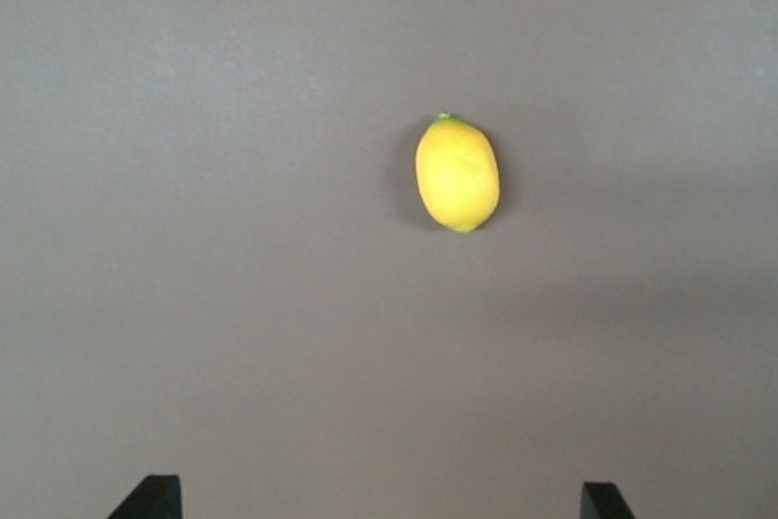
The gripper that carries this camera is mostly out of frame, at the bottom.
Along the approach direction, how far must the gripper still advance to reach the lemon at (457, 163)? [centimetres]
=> About 35.0 cm.
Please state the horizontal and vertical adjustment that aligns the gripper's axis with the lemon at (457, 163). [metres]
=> It's 0.034 m to the right and 0.103 m up.
